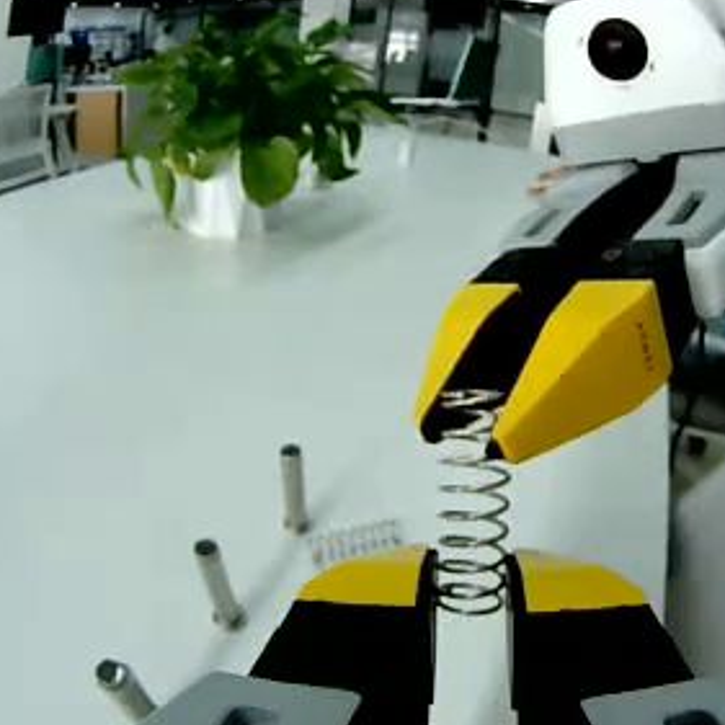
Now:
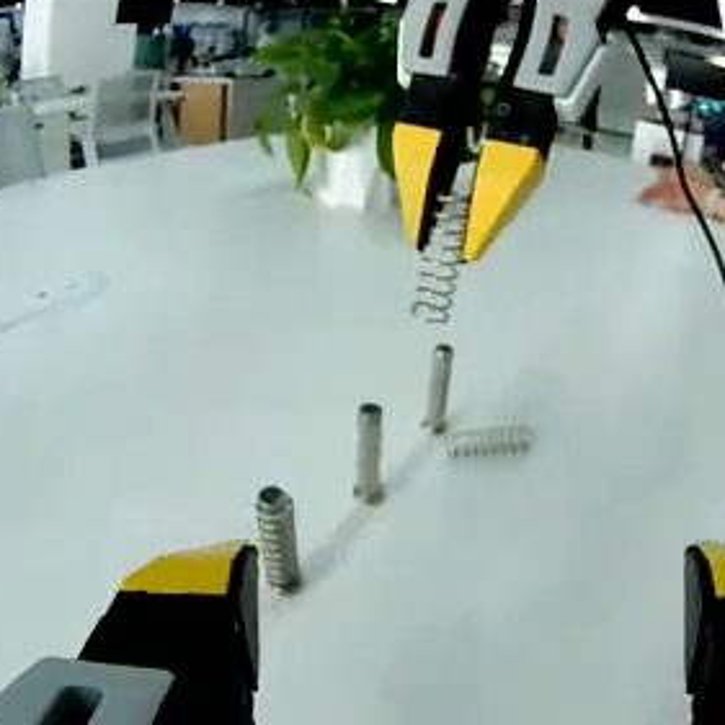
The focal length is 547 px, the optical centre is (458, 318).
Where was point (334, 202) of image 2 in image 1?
[205, 233]
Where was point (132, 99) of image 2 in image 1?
[25, 116]
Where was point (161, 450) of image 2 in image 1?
[26, 569]
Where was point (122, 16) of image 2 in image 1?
[14, 29]
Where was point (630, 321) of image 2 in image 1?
hidden
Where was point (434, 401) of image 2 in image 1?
[295, 496]
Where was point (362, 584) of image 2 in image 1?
hidden
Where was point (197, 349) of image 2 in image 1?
[57, 438]
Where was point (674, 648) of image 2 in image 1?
out of view
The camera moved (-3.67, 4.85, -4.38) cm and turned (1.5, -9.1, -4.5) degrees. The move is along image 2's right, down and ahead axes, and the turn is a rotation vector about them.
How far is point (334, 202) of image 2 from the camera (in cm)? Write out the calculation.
Match in image 1: (205, 233)
Lens distortion: too large to triangulate
Estimated depth ≈ 77.6 cm
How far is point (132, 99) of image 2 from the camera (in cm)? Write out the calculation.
Match in image 1: (25, 116)
Lens distortion: too large to triangulate
Estimated depth ≈ 260.3 cm
